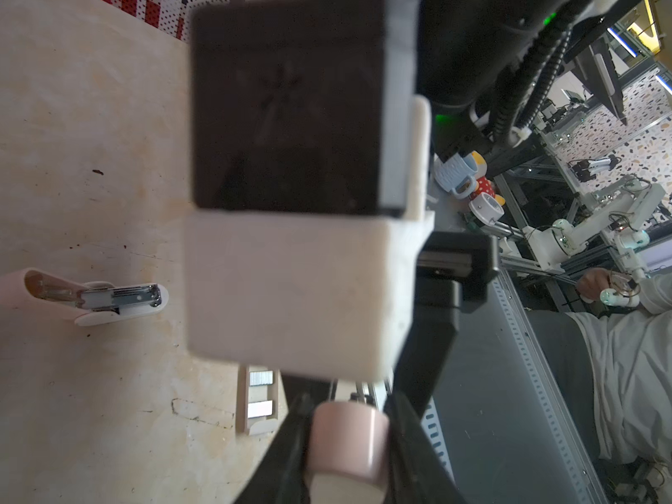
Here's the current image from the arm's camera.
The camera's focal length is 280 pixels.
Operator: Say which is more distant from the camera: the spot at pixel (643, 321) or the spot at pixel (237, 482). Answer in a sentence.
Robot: Of the spot at pixel (643, 321) and the spot at pixel (237, 482), the one sitting further away is the spot at pixel (643, 321).
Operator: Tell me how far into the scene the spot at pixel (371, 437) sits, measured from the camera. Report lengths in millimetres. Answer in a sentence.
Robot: From where the picture was taken, the spot at pixel (371, 437) is about 73 millimeters away.
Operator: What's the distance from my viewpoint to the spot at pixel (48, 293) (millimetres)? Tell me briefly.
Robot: The spot at pixel (48, 293) sits 204 millimeters from the camera.
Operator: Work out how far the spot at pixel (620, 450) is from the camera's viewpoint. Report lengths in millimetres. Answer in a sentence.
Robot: The spot at pixel (620, 450) lies at roughly 728 millimeters from the camera.
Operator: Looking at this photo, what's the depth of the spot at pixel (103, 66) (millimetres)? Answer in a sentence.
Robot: The spot at pixel (103, 66) has a depth from the camera of 364 millimeters.
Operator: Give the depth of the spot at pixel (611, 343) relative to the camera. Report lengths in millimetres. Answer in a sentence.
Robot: Seen from the camera, the spot at pixel (611, 343) lies at a depth of 796 millimeters.
